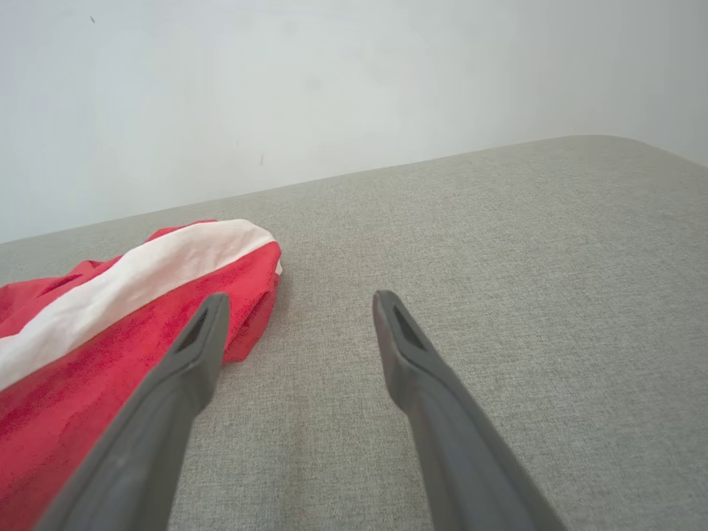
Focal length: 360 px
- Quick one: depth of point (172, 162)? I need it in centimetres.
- 61.5 centimetres
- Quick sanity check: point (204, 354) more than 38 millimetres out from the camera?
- Yes
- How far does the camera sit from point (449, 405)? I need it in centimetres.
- 7.3 centimetres
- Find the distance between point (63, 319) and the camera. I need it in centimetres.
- 15.9 centimetres
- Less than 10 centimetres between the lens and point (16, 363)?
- No
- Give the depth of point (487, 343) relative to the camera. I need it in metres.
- 0.202 metres
